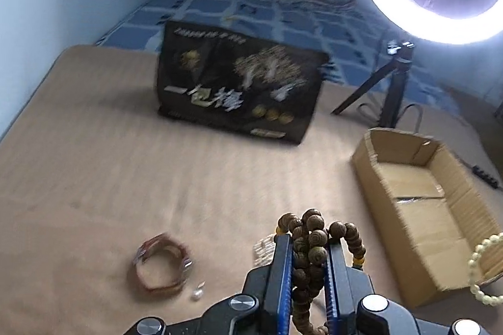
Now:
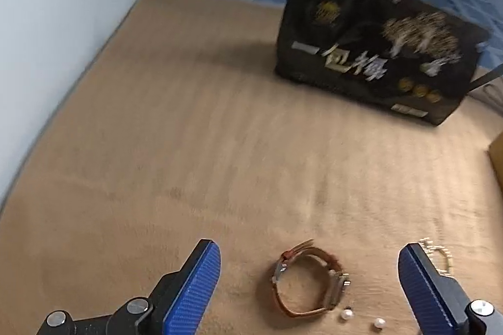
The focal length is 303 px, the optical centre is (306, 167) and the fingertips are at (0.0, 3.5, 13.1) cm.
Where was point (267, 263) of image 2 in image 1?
[136, 253]
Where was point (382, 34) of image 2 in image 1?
[234, 70]
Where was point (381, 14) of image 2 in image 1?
[231, 55]
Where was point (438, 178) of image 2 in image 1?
[291, 186]
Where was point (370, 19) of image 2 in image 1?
[224, 60]
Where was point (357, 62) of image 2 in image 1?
[216, 96]
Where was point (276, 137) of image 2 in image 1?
[152, 161]
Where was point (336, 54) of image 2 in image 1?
[200, 92]
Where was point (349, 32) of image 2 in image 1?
[209, 72]
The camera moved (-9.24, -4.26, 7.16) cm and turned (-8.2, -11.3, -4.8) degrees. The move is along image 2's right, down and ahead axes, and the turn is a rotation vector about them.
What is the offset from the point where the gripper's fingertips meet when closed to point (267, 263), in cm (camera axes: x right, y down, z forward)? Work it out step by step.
Match in image 1: (136, 253)
Lens distortion: too large to triangulate
Depth: about 23.6 cm
Right of the camera: about -3.2 cm
Down from the camera: about 7.7 cm
Offset = (right, down, depth) - fingertips = (-3.2, 7.7, 23.6) - (0.0, 3.5, 13.1) = (-3.2, 4.2, 10.5) cm
Would the fingertips close on that exact spot? no
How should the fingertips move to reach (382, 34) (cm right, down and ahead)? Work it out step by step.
Match in image 1: (234, 70)
Lens distortion: too large to triangulate
Depth: about 30.5 cm
Right of the camera: about 8.4 cm
Down from the camera: about -14.8 cm
Offset = (right, down, depth) - fingertips = (8.4, -14.8, 30.5) - (0.0, 3.5, 13.1) = (8.4, -18.3, 17.4) cm
Would the fingertips close on that exact spot? no
